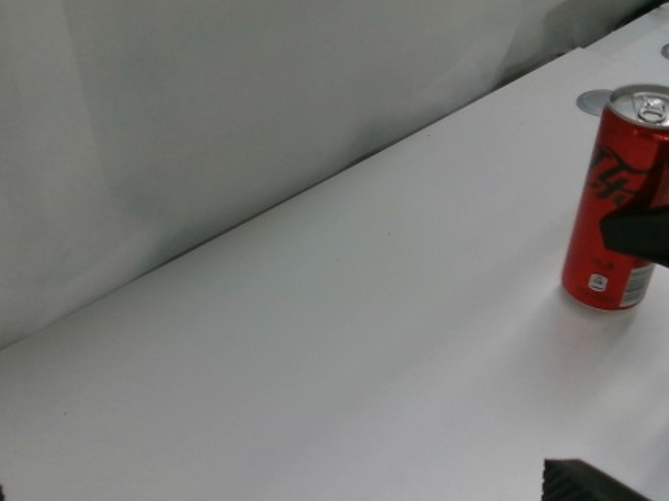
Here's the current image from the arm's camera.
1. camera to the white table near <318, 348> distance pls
Its depth is about 466 mm.
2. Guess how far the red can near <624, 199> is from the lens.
I'd say 423 mm.
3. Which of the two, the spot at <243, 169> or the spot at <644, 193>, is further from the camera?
The spot at <243, 169>, by depth.
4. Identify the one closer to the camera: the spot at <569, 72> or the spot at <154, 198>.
The spot at <154, 198> sits closer.
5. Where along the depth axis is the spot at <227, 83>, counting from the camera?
Roughly 494 mm from the viewpoint.
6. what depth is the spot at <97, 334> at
497 mm.
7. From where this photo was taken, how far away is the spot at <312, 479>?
It's about 402 mm away.
